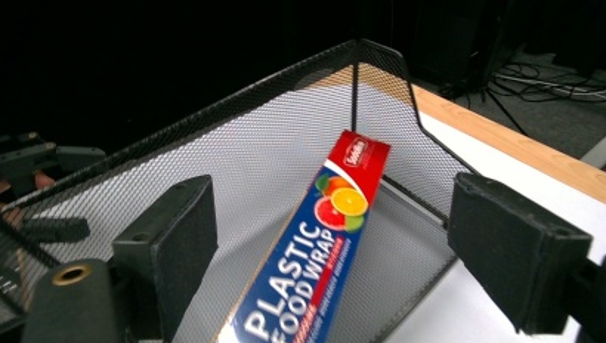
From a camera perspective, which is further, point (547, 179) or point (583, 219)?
point (547, 179)

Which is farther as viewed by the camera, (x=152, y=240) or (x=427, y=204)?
(x=427, y=204)

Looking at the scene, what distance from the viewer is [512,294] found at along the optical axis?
73 millimetres

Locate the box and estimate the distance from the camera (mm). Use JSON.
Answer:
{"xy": [328, 237], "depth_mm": 221}

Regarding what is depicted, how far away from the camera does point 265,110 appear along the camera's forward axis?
0.950 ft

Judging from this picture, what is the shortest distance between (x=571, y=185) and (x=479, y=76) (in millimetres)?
1363

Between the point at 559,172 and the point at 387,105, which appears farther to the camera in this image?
the point at 559,172

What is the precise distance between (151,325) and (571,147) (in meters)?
1.728

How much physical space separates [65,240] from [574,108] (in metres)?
1.959

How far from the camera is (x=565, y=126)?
1419 mm

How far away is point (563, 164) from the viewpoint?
0.389 meters

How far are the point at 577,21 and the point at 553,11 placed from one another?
12.4 cm

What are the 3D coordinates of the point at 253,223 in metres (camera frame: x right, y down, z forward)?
(-0.055, 0.058, 0.355)

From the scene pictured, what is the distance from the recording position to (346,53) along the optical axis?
288 mm

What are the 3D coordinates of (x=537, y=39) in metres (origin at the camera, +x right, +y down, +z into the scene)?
(1.307, -0.739, 1.766)

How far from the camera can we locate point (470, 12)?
1319 mm

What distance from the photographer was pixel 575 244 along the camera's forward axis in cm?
6.2

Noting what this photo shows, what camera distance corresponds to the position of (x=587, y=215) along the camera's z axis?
32.3 cm
